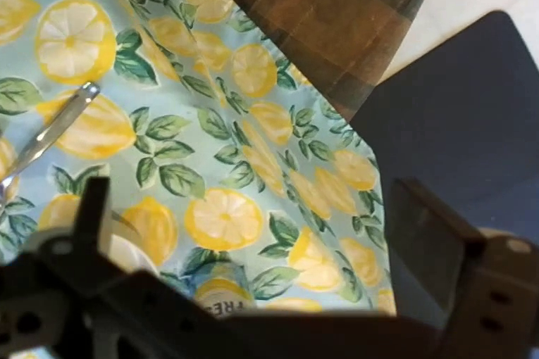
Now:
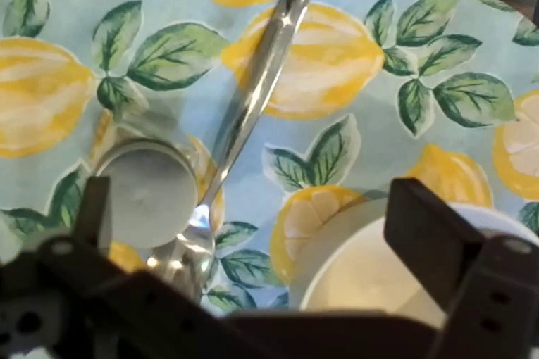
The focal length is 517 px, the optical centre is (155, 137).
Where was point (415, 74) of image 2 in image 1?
[151, 155]
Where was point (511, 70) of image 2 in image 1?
[207, 172]
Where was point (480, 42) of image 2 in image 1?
[193, 151]
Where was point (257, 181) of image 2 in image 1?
[41, 181]
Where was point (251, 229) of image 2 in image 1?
[31, 205]
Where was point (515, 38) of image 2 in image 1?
[215, 155]
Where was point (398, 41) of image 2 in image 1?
[146, 133]
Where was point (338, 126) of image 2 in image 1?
[98, 167]
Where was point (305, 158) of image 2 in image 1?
[73, 177]
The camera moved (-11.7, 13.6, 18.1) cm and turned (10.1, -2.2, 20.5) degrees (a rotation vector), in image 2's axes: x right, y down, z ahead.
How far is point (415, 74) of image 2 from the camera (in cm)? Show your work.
Same point in image 1: (151, 155)
Lens distortion: small
With the camera's turn undone = (151, 155) rotated by (-10.1, 2.2, -20.5) degrees = (194, 243)
Shift in x = 194 - 415 = -221 px
Pixels from centre = 194 - 155 = 39 px
Depth = (focal length · move right - pixels from centre · move ahead) / shift = (517 · (-11.7) - 39 · 18.1) / (-221) = (-6048.9 - 705.9) / (-221) = -6754.8 / (-221) = 30.6 cm
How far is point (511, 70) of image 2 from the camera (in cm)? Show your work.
Same point in image 1: (207, 172)
Lens distortion: small
With the camera's turn undone = (207, 172) rotated by (-10.1, 2.2, -20.5) degrees = (254, 239)
Shift in x = 254 - 511 = -257 px
Pixels from centre = 254 - 155 = 99 px
Depth = (focal length · move right - pixels from centre · move ahead) / shift = (517 · (-11.7) - 99 · 18.1) / (-257) = (-6048.9 - 1791.9) / (-257) = -7840.8 / (-257) = 30.5 cm
